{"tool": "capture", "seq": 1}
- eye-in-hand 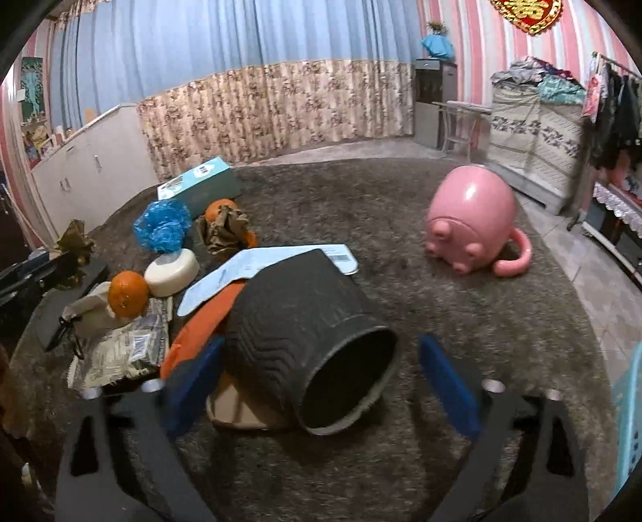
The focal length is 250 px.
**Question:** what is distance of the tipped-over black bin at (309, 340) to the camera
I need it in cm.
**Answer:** 8.1

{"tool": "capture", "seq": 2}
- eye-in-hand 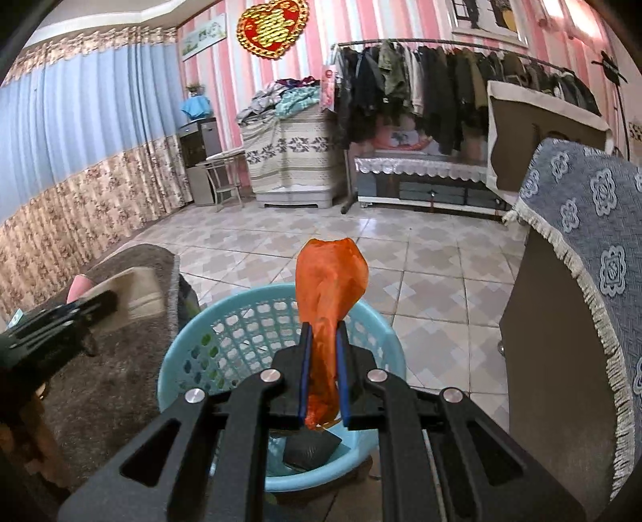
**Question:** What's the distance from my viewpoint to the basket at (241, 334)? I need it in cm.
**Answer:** 32.8

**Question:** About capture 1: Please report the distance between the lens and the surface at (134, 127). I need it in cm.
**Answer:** 126.4

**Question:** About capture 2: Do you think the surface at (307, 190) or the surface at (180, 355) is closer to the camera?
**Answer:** surface at (180, 355)

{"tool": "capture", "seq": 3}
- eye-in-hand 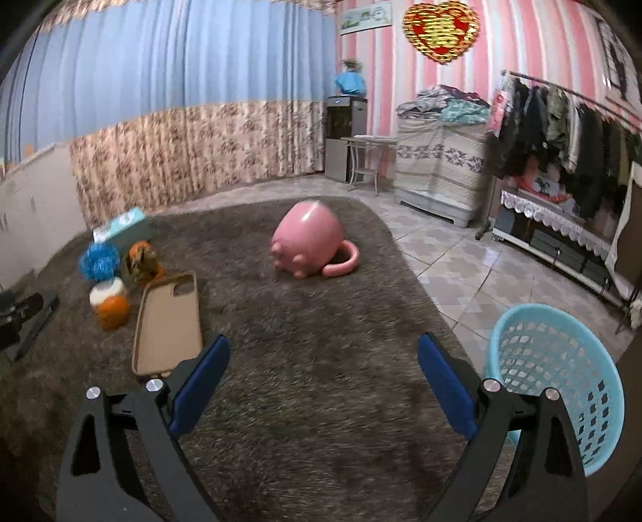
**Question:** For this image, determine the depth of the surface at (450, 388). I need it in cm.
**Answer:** 7.2

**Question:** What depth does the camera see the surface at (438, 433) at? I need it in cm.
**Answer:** 12.9

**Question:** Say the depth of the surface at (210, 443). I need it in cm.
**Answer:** 12.5

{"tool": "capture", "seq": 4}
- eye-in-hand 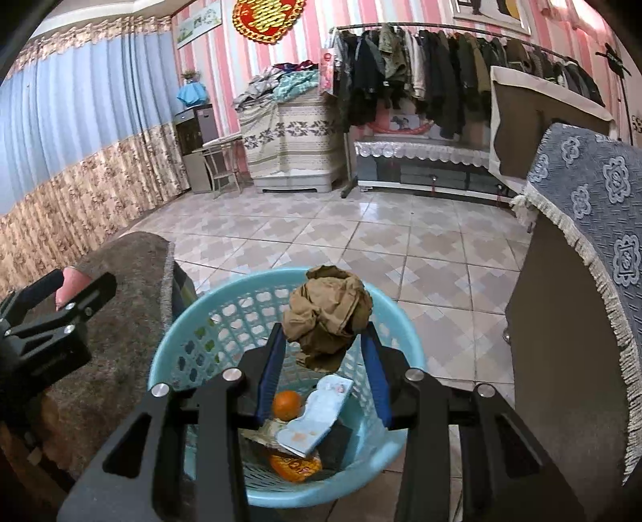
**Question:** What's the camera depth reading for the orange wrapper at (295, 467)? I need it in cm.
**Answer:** 24.4

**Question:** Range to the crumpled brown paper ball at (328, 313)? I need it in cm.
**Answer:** 11.0

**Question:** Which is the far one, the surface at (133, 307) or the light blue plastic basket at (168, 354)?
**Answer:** surface at (133, 307)

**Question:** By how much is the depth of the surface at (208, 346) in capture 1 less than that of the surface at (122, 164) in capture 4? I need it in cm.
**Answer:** 170.8

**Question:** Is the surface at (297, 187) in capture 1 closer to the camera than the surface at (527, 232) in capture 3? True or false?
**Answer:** true

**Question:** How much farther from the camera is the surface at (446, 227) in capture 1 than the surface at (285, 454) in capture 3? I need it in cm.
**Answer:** 4.4

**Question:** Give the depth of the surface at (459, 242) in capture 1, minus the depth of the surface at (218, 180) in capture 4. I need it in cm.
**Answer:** -230.9

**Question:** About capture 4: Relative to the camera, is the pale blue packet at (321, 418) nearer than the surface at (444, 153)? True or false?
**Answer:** true

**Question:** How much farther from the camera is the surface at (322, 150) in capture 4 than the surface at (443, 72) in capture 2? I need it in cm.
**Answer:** 65.0

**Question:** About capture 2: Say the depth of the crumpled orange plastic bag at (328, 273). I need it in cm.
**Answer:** 14.3

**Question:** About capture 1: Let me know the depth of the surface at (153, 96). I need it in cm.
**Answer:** 138.6

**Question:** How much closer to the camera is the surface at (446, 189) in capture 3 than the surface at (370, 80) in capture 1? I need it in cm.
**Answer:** 32.9

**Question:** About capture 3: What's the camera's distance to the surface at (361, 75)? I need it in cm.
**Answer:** 224.5

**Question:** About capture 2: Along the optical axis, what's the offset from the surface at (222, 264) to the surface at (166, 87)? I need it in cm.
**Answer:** 53.7

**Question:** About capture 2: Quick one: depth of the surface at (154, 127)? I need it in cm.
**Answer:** 201.0

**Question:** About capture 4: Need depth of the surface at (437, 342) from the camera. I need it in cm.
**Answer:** 72.0

